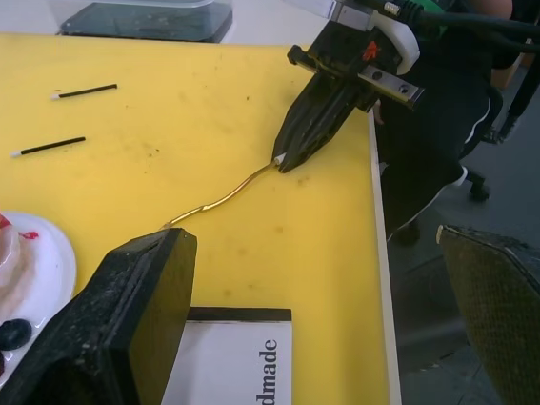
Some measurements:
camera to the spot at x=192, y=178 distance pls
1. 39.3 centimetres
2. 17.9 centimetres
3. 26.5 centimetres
3.
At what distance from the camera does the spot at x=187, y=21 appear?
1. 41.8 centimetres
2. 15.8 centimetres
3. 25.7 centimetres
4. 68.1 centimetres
1.
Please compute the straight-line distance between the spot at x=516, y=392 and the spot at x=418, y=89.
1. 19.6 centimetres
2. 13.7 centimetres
1.
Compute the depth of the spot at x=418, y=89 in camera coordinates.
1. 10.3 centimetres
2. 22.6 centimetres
2.
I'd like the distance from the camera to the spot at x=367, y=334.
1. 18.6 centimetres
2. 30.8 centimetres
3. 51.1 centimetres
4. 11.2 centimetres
1.
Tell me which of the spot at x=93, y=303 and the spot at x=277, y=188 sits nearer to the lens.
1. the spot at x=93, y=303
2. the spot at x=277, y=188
1.
